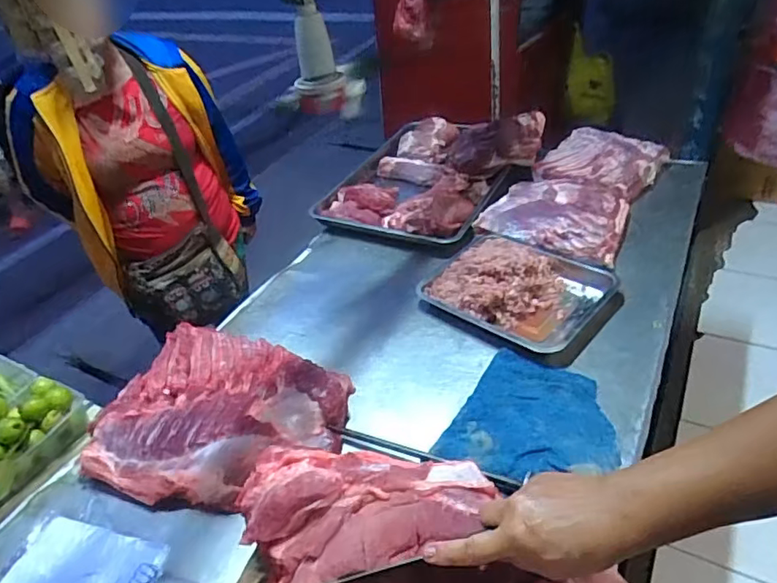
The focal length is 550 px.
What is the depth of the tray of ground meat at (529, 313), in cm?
102.9
